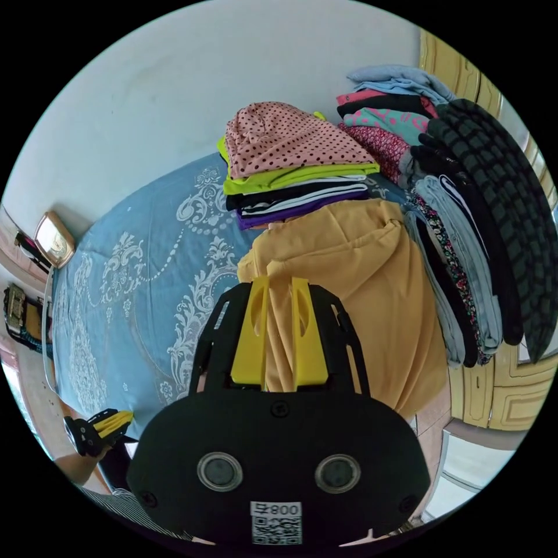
(1) How far does the camera sit from the spot at pixel (189, 279), in centimetres?
Solution: 41 cm.
(2) How far does the camera sit from the spot at pixel (153, 360), in centimetres?
Solution: 34 cm.
(3) How far does the camera sit from the spot at pixel (382, 264), in centimetres?
Solution: 25 cm.
(4) How far does the camera sit from the spot at pixel (149, 271), in centimetres?
Solution: 43 cm.
(5) How far does the camera sit from the spot at pixel (163, 401), in centimetres?
Solution: 30 cm.
(6) How far does the camera sit from the spot at pixel (160, 345), in centimetres?
Solution: 35 cm.
(7) Give me the depth of the spot at pixel (358, 255). In centimetres, please.
Solution: 25 cm.
